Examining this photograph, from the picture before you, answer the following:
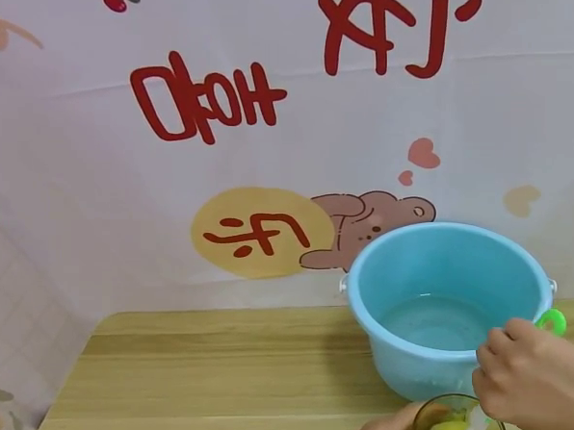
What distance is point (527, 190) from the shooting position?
0.508 meters

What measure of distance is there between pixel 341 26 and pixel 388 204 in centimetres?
24.1

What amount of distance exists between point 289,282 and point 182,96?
320 mm

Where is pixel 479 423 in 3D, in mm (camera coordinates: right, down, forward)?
(169, 206, 362)

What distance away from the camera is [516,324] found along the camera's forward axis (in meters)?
0.298

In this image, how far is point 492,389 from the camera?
11.24 inches

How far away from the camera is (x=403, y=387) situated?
49.0 cm

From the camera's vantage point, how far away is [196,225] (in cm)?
59.3

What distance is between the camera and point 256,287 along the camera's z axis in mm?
660

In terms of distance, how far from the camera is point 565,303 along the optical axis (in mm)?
627

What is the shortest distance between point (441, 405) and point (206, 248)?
36.4 centimetres

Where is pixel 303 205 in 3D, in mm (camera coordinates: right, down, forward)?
(22, -13, 578)

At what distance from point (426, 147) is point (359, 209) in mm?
123

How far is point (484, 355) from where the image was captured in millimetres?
314

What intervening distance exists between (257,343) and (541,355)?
1.458ft

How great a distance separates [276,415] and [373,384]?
131mm

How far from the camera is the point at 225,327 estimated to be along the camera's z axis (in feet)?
2.199

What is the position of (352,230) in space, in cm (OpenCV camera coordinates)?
(8.7, 2.3, 59.5)
